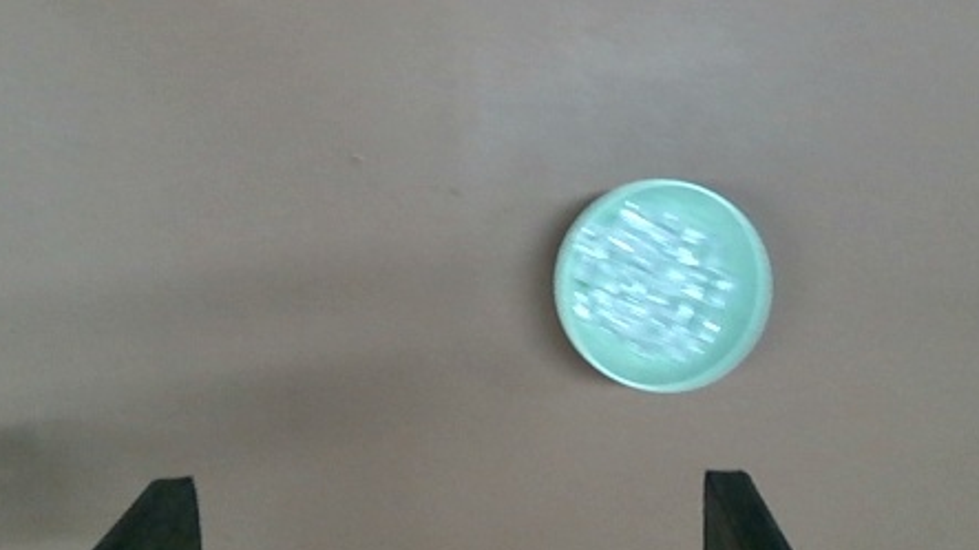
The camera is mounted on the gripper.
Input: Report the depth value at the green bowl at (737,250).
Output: 56.8 cm
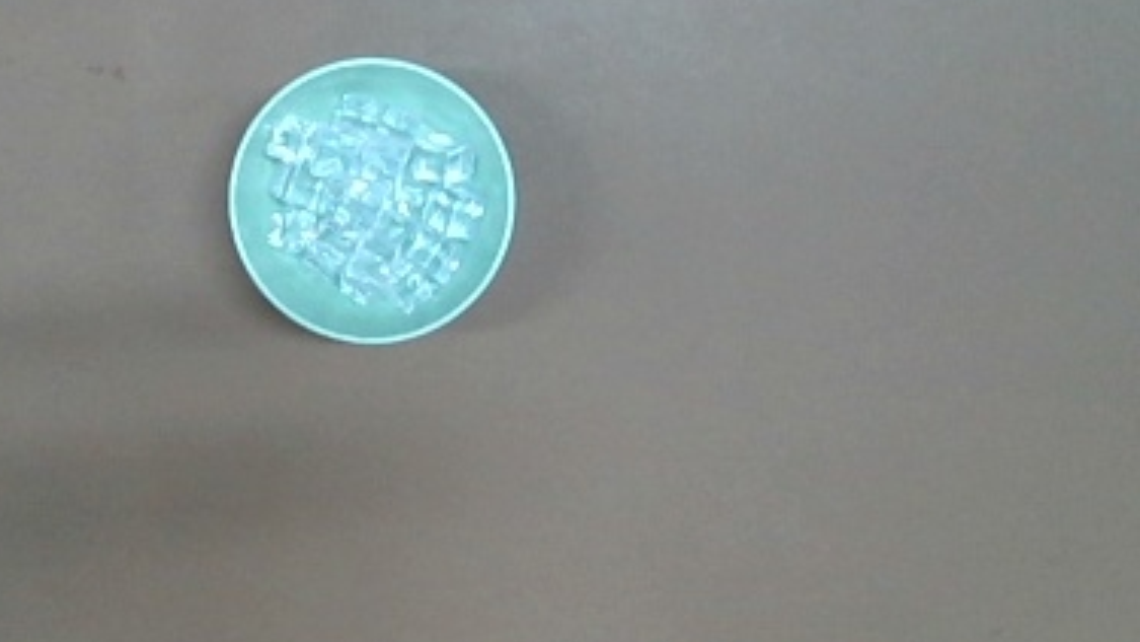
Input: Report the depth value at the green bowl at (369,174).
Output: 58.3 cm
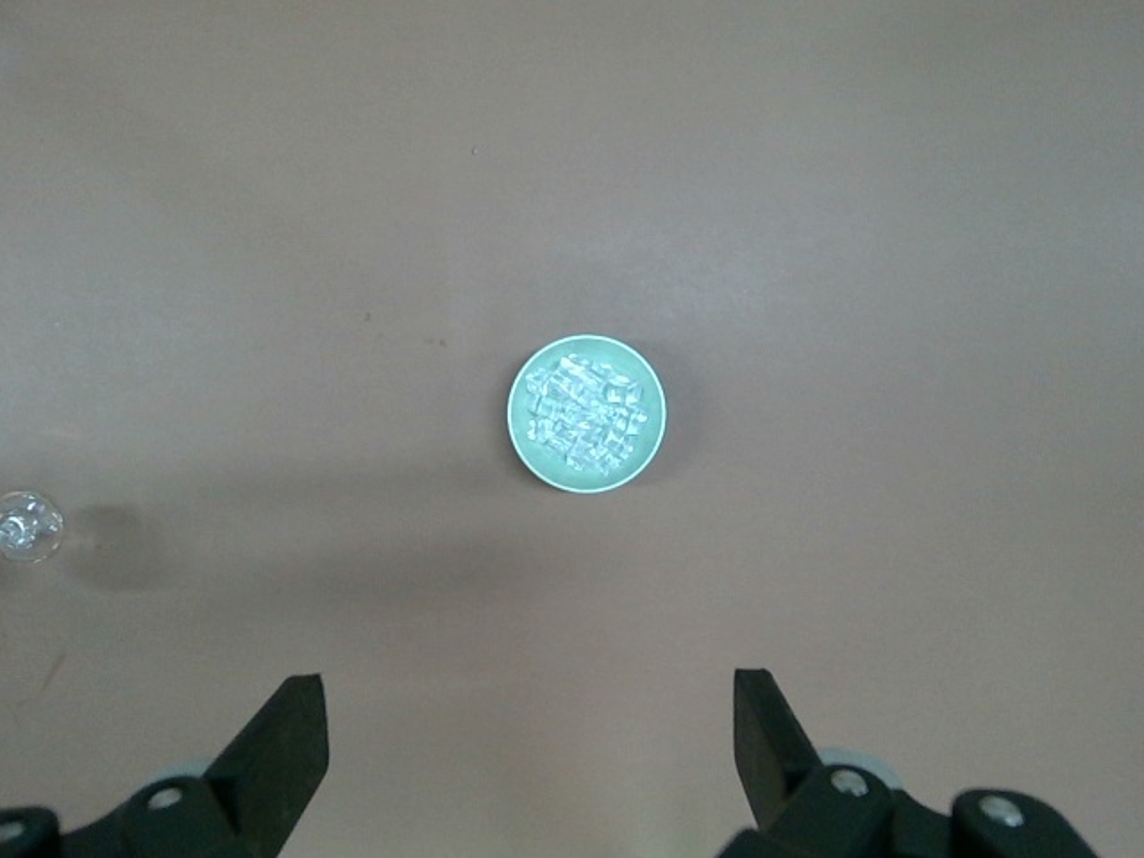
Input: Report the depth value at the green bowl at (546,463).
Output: 61.3 cm
